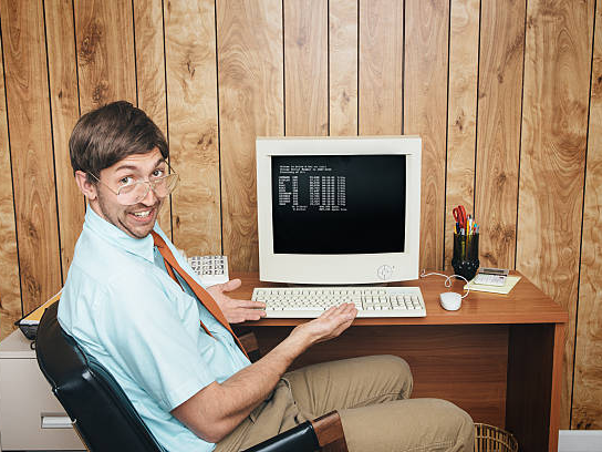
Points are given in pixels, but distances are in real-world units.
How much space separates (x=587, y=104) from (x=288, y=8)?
1168mm

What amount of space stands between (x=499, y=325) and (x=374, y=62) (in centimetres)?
111

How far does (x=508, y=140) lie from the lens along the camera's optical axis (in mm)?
2166

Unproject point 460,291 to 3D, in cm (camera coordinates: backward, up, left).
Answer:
(-193, -22, -54)

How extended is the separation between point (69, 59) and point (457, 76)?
4.80 feet

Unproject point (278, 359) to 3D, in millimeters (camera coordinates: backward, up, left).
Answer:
(-1412, -331, 56)

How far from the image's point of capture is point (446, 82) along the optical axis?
2.13 m

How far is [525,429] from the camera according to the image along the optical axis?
2042 millimetres

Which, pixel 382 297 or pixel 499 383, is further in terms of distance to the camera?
pixel 499 383

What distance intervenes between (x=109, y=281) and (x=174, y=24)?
1.29 metres

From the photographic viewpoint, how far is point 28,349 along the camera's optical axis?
1.70 metres

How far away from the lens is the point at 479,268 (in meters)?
2.15

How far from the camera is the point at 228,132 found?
85.9 inches

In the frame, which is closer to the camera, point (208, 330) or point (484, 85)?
point (208, 330)

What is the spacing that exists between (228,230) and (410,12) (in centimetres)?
107

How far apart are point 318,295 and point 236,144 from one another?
2.34 feet

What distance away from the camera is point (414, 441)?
4.52 feet

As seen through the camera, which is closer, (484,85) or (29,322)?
(29,322)

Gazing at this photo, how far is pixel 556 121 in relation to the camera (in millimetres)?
2148

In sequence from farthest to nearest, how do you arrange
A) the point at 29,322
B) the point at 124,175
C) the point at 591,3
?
the point at 591,3
the point at 29,322
the point at 124,175

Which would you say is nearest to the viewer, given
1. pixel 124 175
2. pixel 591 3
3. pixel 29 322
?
pixel 124 175

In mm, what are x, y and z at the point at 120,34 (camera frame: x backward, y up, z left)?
(-2128, 715, 678)

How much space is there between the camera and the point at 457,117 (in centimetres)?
216
